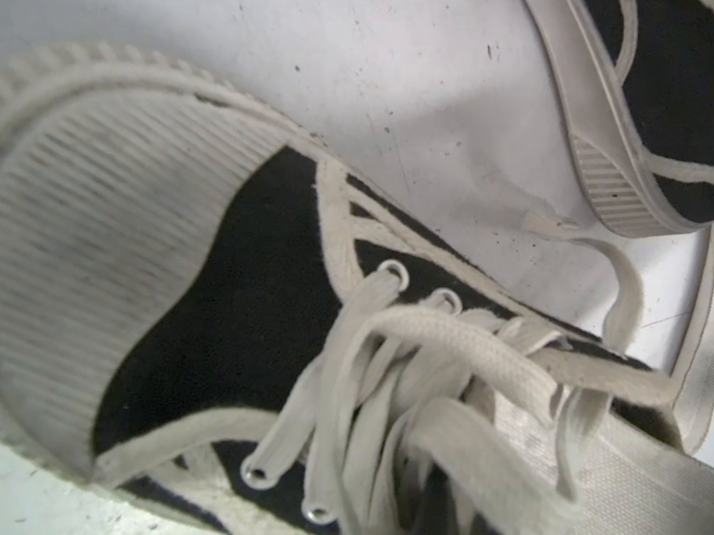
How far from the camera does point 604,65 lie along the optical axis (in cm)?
14.1

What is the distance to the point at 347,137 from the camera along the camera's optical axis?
0.146 m

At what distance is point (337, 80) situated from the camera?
0.141 meters

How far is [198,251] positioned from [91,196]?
0.021m

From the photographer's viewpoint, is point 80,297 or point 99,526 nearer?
point 80,297

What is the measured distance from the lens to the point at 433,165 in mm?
161

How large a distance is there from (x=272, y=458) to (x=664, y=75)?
0.511 feet

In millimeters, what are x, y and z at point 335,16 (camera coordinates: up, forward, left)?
(73, 137, 6)

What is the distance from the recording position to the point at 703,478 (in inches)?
5.14

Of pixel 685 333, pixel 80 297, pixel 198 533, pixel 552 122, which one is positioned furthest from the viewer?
pixel 685 333

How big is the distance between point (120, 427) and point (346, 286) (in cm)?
5.1

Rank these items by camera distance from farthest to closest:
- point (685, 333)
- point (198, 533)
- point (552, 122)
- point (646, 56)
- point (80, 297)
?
1. point (685, 333)
2. point (552, 122)
3. point (198, 533)
4. point (646, 56)
5. point (80, 297)

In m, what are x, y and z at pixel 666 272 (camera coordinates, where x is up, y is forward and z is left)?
(-0.004, 0.243, -0.191)

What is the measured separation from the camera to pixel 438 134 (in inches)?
6.29

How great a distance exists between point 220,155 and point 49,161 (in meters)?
0.029

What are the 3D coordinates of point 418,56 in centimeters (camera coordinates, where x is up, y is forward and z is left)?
(7.0, 15.0, -2.2)

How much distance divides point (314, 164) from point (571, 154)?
0.136 m

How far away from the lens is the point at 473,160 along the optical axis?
16.8cm

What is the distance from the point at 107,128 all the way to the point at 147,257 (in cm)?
2.5

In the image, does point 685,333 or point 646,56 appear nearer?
point 646,56

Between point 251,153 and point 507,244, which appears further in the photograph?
point 507,244

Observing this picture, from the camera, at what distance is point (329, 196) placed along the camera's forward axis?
0.107 meters

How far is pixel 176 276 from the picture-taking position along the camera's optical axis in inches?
4.13
